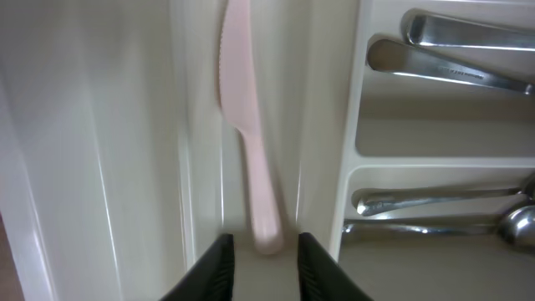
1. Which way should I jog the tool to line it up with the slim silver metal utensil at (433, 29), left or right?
Right
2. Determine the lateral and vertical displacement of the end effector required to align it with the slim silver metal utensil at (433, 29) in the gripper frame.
10.3 centimetres right; 6.6 centimetres up
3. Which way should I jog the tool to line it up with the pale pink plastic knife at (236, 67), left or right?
Left
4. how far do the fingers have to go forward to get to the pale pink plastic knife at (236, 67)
Approximately 10.1 centimetres
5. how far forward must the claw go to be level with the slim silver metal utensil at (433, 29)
Approximately 11.3 centimetres
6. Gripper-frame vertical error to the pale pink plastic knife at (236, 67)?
4.5 centimetres up
